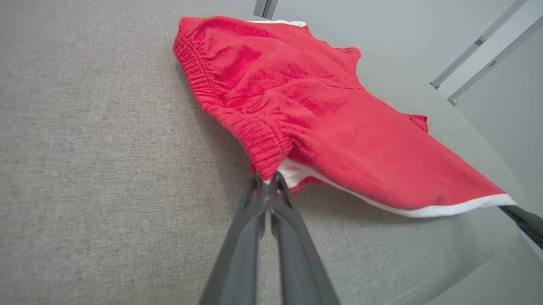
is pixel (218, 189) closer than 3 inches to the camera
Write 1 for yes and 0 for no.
0
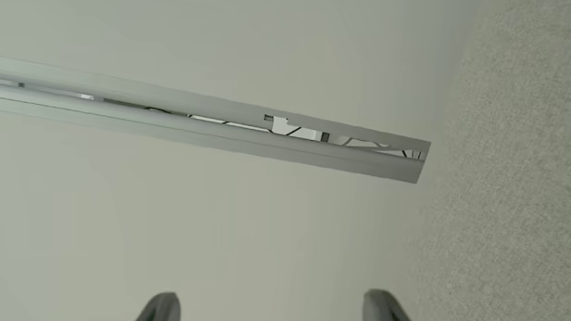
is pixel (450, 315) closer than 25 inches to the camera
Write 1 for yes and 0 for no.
1
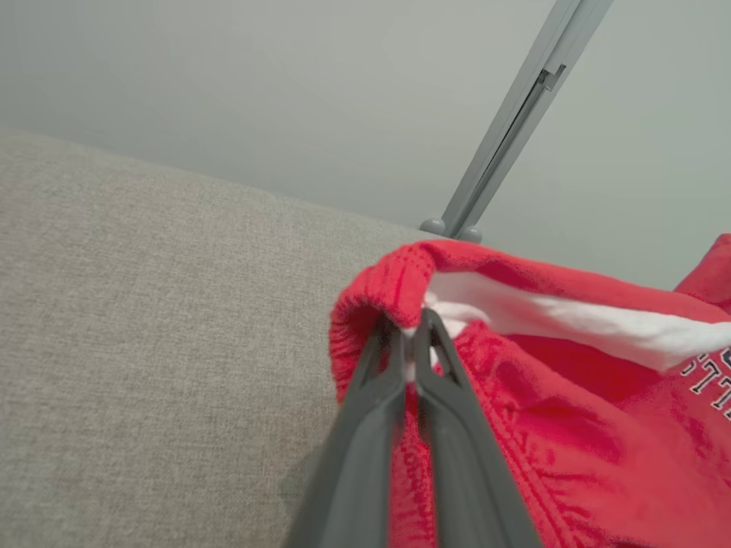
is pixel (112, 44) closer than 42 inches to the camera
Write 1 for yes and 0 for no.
1
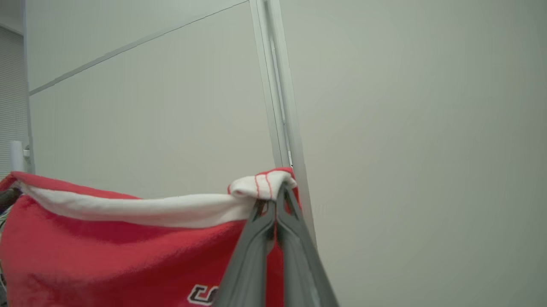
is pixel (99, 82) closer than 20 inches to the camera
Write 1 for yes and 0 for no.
0
